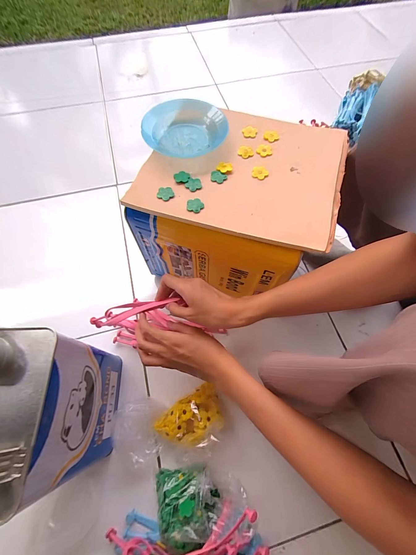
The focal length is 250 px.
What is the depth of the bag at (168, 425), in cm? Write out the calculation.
Edges: (114, 445), (223, 416)
Physical span ≈ 19.0 cm
Span in the image = √((223 − 114)² + (445 − 416)²) = 113 px
Distance = focal length × physical span / span in the image = 250 × 19.0 / 113 = 42.0 cm
